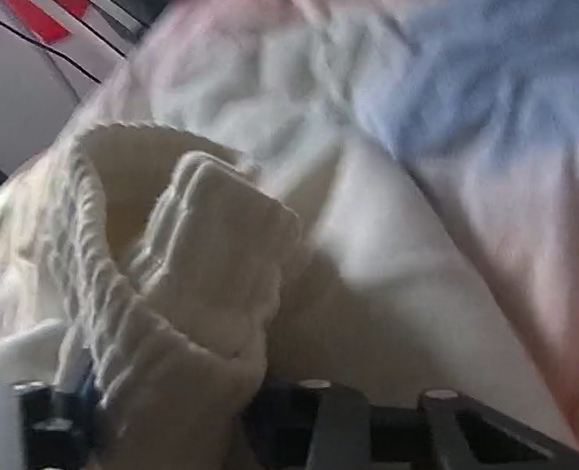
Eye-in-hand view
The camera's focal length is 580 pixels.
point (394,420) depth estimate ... 3.6 in
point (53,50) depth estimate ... 44.7 in
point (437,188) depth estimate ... 9.8 in
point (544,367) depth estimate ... 6.5 in
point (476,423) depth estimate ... 3.4 in
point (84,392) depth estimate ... 4.0 in
